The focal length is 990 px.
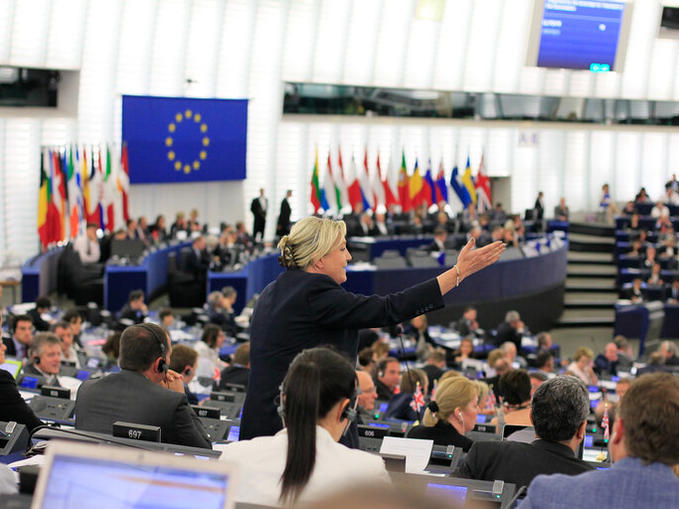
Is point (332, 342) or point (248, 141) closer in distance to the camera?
point (332, 342)

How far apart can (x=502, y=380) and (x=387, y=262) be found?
910 cm

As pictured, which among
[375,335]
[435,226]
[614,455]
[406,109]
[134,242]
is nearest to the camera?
[614,455]

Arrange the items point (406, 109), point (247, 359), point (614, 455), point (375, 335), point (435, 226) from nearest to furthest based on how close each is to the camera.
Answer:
point (614, 455) < point (247, 359) < point (375, 335) < point (435, 226) < point (406, 109)

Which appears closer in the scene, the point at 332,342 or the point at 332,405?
the point at 332,405

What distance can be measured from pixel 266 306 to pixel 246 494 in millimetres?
1001

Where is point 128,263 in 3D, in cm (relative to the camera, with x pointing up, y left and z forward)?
(-13, 287, 1350)

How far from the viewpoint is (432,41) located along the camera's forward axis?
22.2 metres

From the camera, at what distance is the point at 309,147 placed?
2136cm

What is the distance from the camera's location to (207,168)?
717 inches

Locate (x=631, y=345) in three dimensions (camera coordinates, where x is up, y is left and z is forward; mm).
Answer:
(-1419, -4559, 15431)

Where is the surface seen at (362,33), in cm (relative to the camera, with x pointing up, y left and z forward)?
(475, -49, 2126)

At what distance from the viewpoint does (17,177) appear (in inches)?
628

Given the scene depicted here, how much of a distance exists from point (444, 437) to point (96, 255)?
34.1ft

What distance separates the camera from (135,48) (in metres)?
18.0

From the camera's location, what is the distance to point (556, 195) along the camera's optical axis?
25.6 m

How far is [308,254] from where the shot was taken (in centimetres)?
306

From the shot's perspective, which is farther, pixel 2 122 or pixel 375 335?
pixel 2 122

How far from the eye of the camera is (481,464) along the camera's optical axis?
2986 millimetres

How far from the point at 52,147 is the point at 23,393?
10.8 m

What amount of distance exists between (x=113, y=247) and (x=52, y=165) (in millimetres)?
2077

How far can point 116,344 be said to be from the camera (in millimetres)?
6920

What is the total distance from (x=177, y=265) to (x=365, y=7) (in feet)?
28.6
